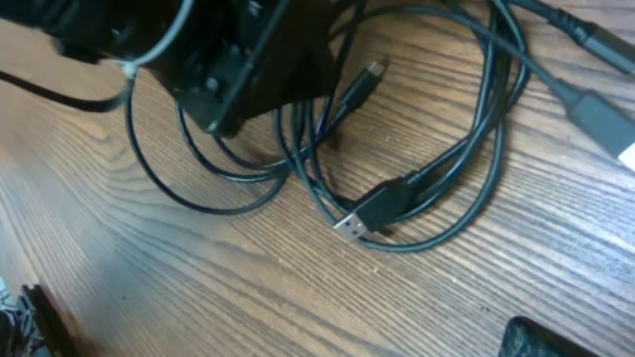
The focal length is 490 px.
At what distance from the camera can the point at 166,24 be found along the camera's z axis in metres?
0.163

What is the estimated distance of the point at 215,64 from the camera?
0.184 meters

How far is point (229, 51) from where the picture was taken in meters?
0.180

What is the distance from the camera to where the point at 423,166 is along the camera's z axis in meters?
0.254

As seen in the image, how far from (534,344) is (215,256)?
28.4 cm

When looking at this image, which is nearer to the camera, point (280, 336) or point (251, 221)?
point (280, 336)

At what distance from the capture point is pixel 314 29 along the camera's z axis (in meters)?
0.186

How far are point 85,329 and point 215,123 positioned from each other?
0.375m

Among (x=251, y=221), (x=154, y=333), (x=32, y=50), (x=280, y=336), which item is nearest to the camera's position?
(x=280, y=336)

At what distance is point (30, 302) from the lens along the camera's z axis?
50.1 centimetres

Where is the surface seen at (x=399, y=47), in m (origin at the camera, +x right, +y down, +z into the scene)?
(0.045, -0.073, 0.271)

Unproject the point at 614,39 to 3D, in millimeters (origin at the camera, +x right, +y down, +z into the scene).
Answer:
(119, -56, 205)

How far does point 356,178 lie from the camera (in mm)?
279

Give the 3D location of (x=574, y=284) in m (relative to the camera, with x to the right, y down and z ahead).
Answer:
(0.103, 0.042, 0.207)

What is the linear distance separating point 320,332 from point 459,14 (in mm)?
186

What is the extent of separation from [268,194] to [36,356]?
0.309 metres

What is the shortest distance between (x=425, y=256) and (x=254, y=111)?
116mm

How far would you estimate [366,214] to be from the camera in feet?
0.806

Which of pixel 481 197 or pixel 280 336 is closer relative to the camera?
pixel 481 197

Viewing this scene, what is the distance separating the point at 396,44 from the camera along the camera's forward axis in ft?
0.893

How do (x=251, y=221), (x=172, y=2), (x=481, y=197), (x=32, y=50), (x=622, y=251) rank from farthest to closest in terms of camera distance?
(x=32, y=50), (x=251, y=221), (x=481, y=197), (x=622, y=251), (x=172, y=2)

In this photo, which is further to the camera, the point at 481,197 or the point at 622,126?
the point at 481,197
